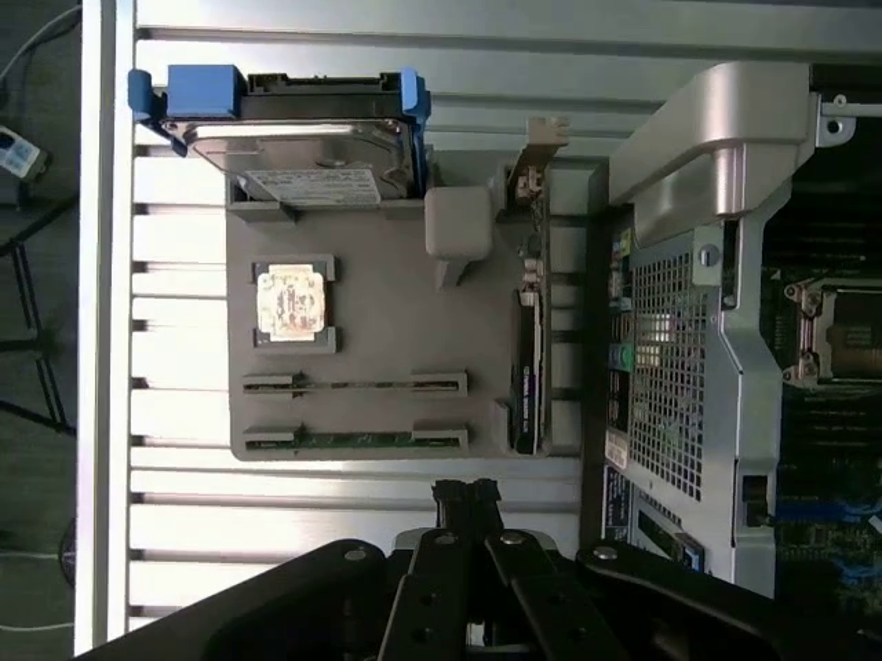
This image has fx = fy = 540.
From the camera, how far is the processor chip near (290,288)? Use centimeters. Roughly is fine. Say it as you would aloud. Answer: Thirty-five centimetres
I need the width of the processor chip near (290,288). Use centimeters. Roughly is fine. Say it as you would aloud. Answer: Four centimetres
